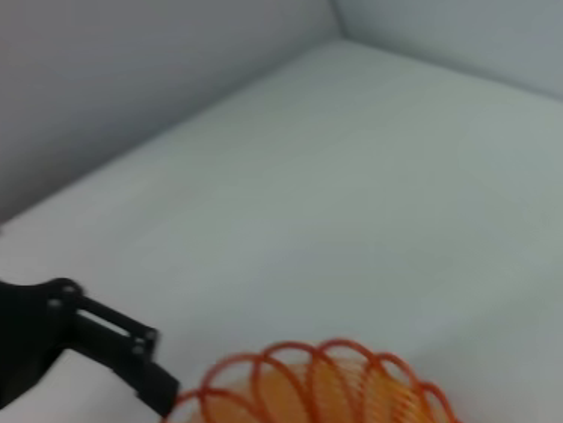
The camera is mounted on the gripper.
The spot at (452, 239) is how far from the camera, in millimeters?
533 mm.
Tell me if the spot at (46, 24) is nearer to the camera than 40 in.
Yes.
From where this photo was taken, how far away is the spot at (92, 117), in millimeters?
838 mm.
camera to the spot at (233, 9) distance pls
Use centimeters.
85.3 cm.
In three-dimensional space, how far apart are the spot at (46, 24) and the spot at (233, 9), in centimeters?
16.5 cm.
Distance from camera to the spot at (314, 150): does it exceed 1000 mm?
No.
